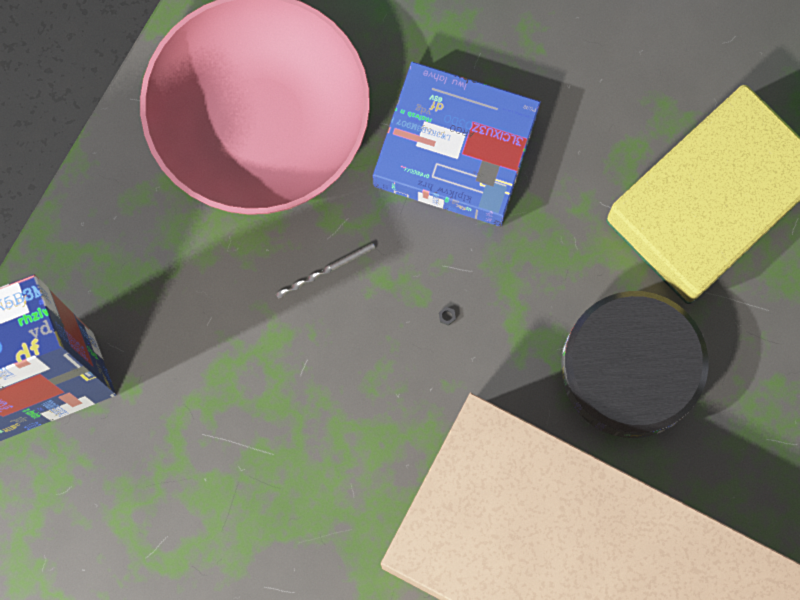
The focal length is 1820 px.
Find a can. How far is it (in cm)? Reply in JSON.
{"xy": [634, 364], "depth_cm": 107.3}
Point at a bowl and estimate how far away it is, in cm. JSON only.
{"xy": [254, 104], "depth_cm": 113.7}
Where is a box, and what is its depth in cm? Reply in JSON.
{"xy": [456, 143], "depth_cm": 110.6}
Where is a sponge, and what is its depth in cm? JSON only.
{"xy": [712, 195], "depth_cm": 109.1}
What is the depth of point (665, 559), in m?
1.017
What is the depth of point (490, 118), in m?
1.109
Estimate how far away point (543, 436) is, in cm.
103.1
